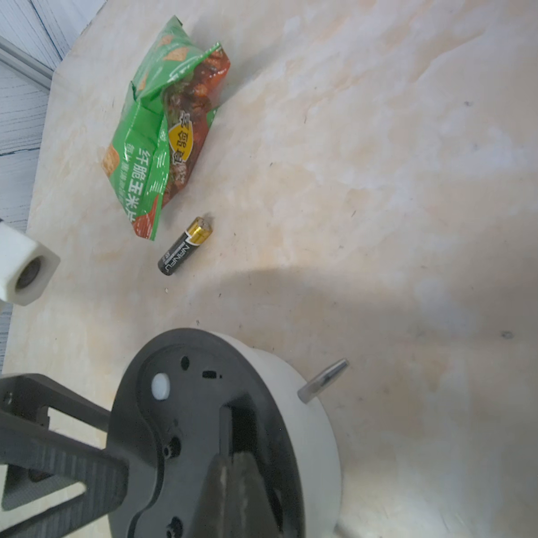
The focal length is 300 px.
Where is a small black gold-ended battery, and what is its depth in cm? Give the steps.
Pixel: (192, 238)
Edge pixels: (162, 272), (207, 221)
Size in the image = √((207 − 162)² + (272 − 221)²) = 68 px
Actual size ≈ 5.1 cm
Distance = focal length × actual size ÷ size in the image = 300 × 5.1 ÷ 68 = 22.5 cm
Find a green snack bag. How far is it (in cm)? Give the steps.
Pixel: (174, 88)
Edge pixels: (121, 114), (203, 142)
Size in the image = √((203 − 121)² + (142 − 114)²) = 87 px
Actual size ≈ 5.7 cm
Distance = focal length × actual size ÷ size in the image = 300 × 5.7 ÷ 87 = 19.7 cm
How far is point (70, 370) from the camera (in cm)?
32.7
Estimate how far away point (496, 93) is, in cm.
11.6
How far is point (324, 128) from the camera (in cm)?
16.4
